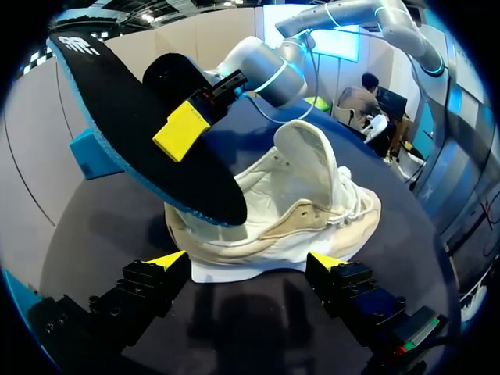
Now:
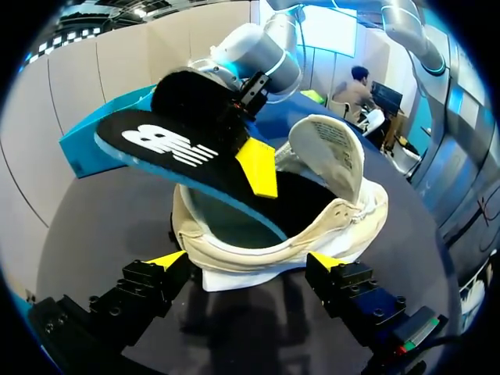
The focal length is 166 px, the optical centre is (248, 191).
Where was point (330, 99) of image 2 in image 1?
[335, 105]
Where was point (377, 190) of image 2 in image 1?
[366, 195]
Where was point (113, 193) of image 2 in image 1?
[120, 194]
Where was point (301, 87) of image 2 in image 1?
[307, 93]
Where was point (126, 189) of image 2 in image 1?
[131, 191]
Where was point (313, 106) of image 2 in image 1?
[315, 113]
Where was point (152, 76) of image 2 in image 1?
hidden
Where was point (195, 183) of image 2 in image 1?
moved
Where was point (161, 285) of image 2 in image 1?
on the gripper
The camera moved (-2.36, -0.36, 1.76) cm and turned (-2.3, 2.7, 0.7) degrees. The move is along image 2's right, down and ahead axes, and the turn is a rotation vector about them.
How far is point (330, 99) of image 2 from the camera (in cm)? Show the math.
Same point in image 1: (335, 105)
Lens distortion: too large to triangulate
Depth by eye ≈ 153.8 cm
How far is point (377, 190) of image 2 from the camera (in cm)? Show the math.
Same point in image 1: (366, 195)
Lens distortion: too large to triangulate
Depth by eye ≈ 17.7 cm
